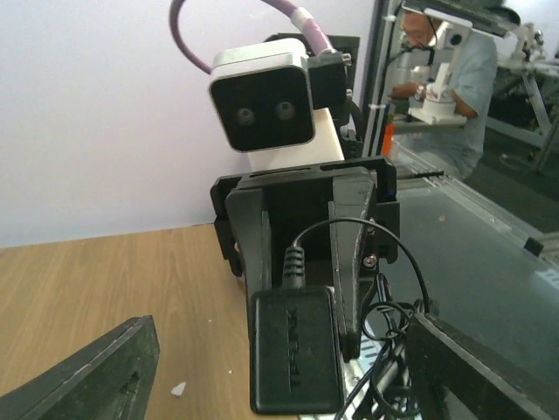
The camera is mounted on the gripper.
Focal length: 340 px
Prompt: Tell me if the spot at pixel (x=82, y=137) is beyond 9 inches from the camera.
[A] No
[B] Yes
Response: B

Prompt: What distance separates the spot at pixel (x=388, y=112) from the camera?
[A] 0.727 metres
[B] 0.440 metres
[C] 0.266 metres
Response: A

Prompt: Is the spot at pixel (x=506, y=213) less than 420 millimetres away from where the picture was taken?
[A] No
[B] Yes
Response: A

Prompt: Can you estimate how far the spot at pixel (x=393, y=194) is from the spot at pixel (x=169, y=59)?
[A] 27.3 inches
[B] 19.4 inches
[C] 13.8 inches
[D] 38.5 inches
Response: B

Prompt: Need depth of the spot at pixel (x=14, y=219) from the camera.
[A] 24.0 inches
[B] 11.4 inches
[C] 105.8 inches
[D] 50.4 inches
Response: A

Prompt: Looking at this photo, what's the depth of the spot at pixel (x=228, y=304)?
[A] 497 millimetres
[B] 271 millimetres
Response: A

